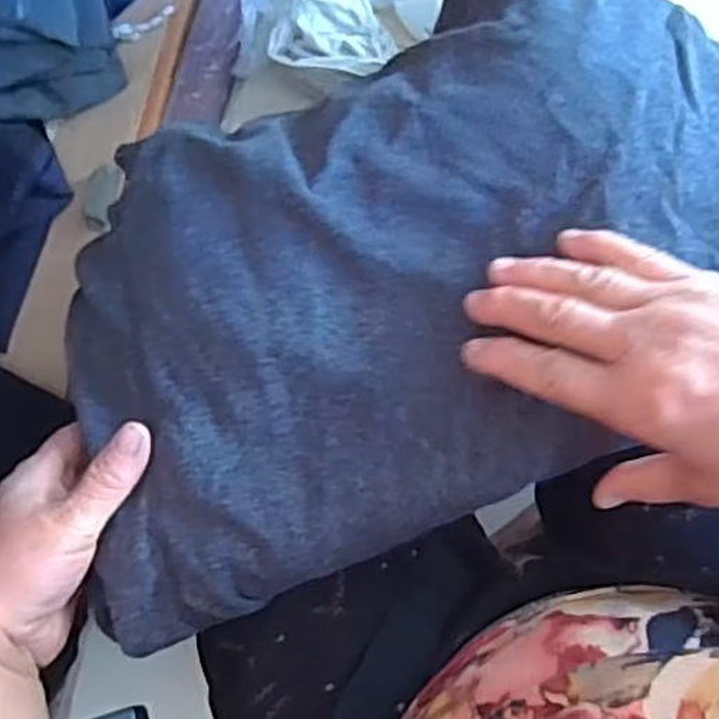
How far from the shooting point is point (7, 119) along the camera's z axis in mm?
709

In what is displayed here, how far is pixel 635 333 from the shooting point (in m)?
0.32

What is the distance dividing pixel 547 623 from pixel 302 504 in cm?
12.4

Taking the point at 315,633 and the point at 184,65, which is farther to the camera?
the point at 184,65

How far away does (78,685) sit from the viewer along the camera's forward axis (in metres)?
0.89

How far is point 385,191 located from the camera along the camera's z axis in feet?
1.31

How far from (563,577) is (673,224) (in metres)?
0.18

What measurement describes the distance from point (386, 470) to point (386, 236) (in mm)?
106

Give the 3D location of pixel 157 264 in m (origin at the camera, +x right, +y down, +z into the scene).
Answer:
(-0.098, -0.046, 0.434)

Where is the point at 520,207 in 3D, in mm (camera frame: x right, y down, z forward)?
(72, -67, 384)

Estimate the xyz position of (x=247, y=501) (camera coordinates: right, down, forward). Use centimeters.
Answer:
(-4.9, 6.3, 37.8)

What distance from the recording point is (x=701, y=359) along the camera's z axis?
304 mm

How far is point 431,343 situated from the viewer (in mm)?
392

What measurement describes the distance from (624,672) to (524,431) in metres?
0.11

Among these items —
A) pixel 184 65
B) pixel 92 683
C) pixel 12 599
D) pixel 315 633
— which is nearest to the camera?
pixel 12 599

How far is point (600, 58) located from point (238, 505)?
0.828 ft

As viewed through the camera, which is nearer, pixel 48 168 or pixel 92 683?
pixel 48 168

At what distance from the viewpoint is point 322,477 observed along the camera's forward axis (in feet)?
1.25

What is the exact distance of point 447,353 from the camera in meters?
0.39

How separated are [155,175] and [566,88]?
202 millimetres

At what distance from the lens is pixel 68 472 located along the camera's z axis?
0.42m

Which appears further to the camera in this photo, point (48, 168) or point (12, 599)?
point (48, 168)

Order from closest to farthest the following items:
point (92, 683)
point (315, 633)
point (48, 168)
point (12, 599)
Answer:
point (12, 599), point (315, 633), point (48, 168), point (92, 683)
